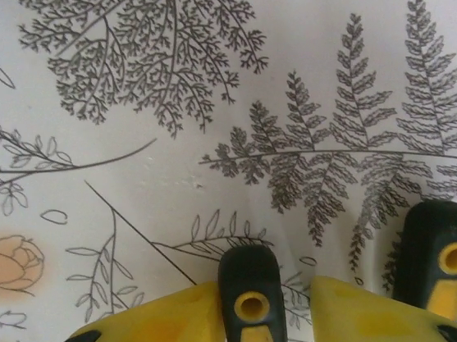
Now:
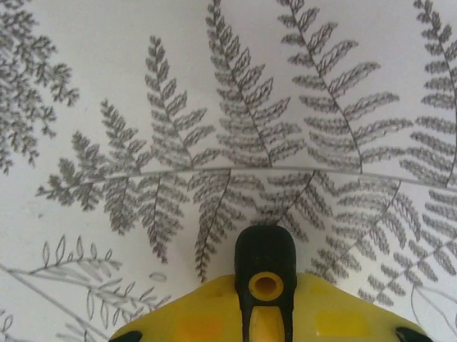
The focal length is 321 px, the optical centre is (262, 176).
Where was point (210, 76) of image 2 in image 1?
[401, 59]
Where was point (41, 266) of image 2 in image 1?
[187, 240]
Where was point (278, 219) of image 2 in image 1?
hidden
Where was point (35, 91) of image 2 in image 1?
[224, 54]
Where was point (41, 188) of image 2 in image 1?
[206, 156]
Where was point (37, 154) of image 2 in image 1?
[210, 120]
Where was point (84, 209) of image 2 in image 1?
[247, 182]
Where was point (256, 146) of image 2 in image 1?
[432, 133]
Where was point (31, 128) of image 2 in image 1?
[211, 92]
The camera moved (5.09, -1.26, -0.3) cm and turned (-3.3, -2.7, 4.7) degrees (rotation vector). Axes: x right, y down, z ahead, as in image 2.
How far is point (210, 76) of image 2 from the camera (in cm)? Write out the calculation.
Match in image 1: (401, 59)
Lens distortion: small
Without the rotation = (401, 59) rotated by (3.3, 2.7, -4.7) degrees = (412, 23)
Disparity in x = 412 - 210 = 202 px
Pixels from centre = 412 - 262 = 150 px
Depth = (focal length * move right - pixels from centre * move ahead) / disparity = (321 * 5.09 - 150 * (-0.3)) / 202 = (1633.89 - (-45)) / 202 = 1678.89 / 202 = 8.3 cm
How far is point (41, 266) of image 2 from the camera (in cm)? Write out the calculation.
Match in image 1: (187, 240)
Lens distortion: small
Without the rotation = (187, 240) rotated by (3.3, 2.7, -4.7) degrees = (208, 226)
Disparity in x = 208 - 41 = 167 px
Pixels from centre = 208 - 262 = -54 px
Depth = (focal length * move right - pixels from centre * move ahead) / disparity = (321 * 5.09 - (-54) * (-0.3)) / 167 = (1633.89 - 16.2) / 167 = 1617.69 / 167 = 9.7 cm
